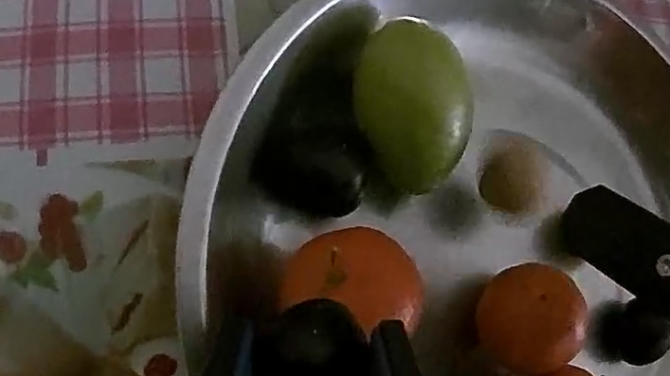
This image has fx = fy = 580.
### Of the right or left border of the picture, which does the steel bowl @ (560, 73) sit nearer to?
Right

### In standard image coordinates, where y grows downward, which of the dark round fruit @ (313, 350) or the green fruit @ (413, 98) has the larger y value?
The dark round fruit

